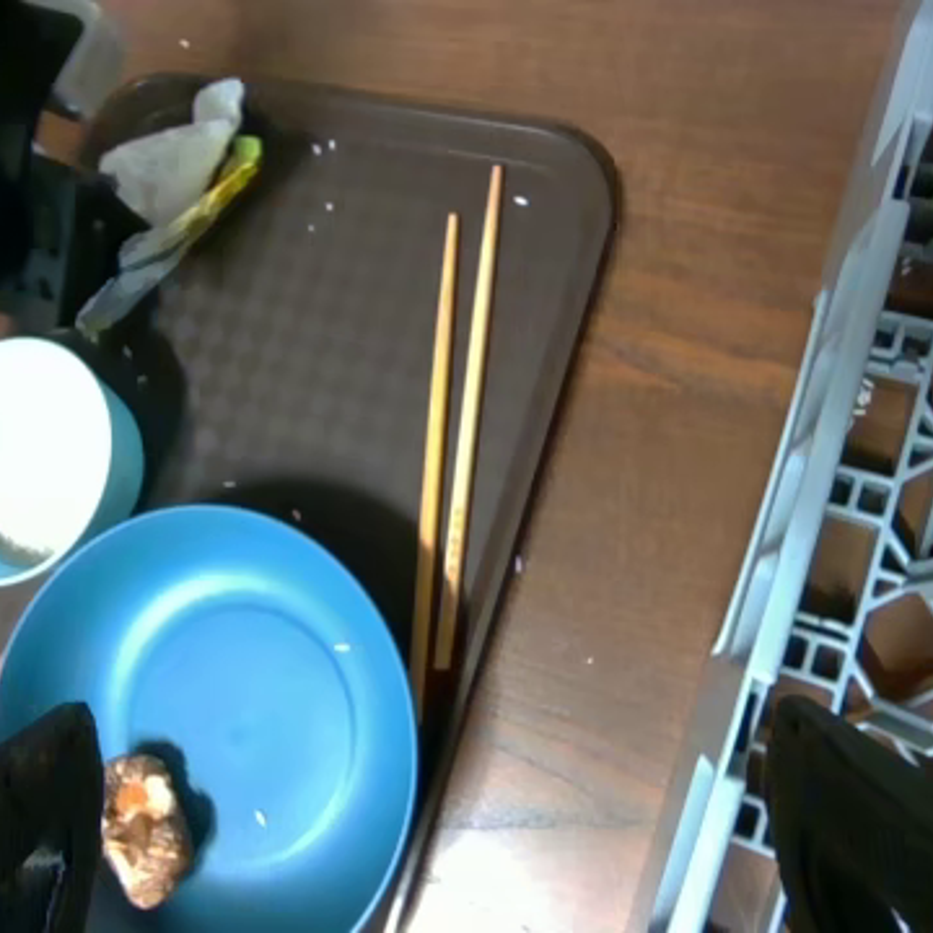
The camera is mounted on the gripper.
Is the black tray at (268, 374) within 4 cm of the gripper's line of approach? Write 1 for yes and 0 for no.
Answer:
0
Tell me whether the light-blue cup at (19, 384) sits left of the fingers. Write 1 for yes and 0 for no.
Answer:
1
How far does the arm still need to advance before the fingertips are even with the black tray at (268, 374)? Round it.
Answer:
Approx. 33 cm.
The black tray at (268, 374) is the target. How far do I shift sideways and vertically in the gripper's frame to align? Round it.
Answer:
Left 9 cm, down 6 cm.
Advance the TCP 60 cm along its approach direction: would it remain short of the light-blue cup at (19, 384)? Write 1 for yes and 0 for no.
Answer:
0
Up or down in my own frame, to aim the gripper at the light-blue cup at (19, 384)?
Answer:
Down.
